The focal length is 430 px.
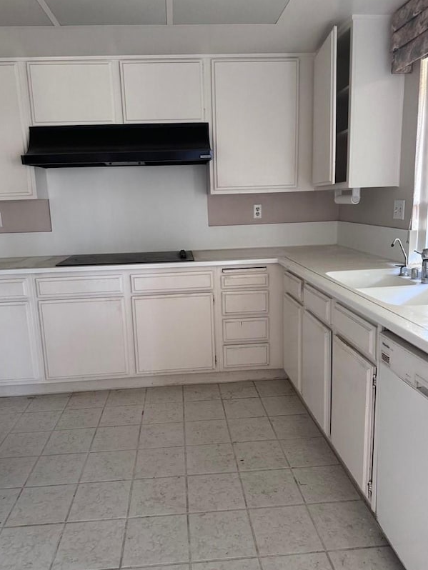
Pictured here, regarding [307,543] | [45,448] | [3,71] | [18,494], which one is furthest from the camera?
[3,71]

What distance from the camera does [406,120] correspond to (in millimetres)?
2323

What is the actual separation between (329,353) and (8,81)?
261 cm

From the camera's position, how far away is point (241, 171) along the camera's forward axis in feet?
9.77

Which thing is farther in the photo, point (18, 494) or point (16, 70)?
point (16, 70)

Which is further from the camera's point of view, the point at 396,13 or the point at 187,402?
the point at 187,402

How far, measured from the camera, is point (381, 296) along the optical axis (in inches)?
78.0

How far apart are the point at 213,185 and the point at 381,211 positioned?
112cm

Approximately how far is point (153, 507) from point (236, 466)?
18.1 inches

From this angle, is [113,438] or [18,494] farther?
[113,438]

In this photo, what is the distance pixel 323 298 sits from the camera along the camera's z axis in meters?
2.08

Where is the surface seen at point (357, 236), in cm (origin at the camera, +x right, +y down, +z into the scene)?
(100, -34, 300)

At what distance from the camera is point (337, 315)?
6.25 ft

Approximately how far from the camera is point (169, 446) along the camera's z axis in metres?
2.30

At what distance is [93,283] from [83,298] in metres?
0.12

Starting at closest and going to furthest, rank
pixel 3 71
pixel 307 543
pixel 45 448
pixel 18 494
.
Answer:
1. pixel 307 543
2. pixel 18 494
3. pixel 45 448
4. pixel 3 71

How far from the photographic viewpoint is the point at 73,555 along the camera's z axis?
1.62 meters

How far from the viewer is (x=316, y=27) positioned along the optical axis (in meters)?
2.43

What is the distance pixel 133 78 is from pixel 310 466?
256 centimetres

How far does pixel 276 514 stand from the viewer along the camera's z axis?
5.88 feet

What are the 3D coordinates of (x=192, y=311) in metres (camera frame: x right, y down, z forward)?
(-0.15, 0.18, 2.88)

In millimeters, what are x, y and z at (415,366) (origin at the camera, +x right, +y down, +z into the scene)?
(608, 245, 1294)

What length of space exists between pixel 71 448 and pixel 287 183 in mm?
2190
